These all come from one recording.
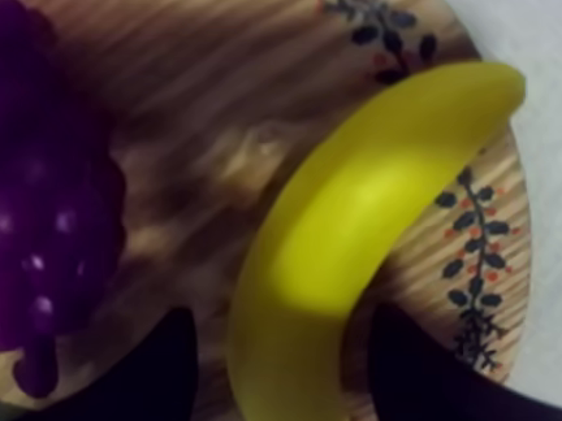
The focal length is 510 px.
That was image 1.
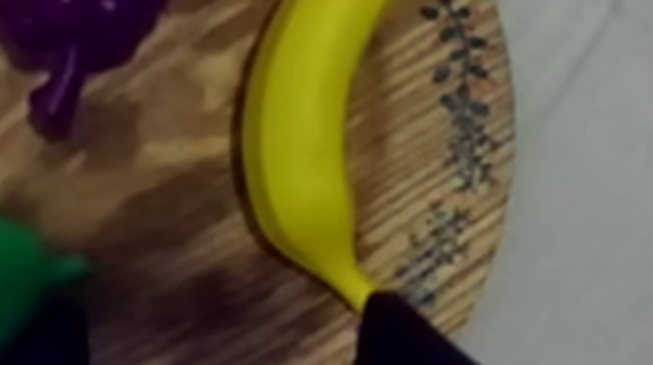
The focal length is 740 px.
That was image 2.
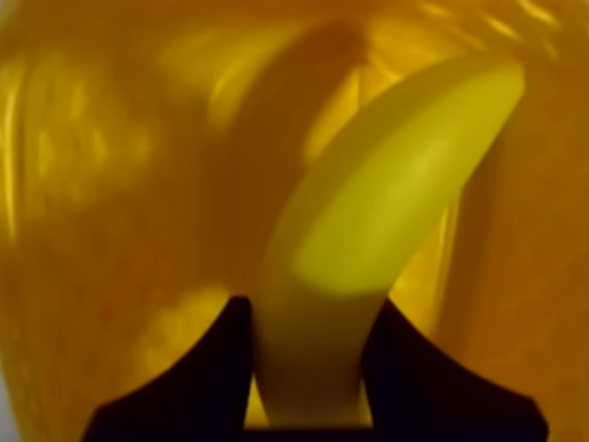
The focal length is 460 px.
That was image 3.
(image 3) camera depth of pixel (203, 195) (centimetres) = 19
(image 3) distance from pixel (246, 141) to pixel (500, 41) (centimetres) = 11
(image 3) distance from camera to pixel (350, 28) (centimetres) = 16
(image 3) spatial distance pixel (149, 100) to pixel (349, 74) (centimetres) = 8
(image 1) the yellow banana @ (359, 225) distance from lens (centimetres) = 12
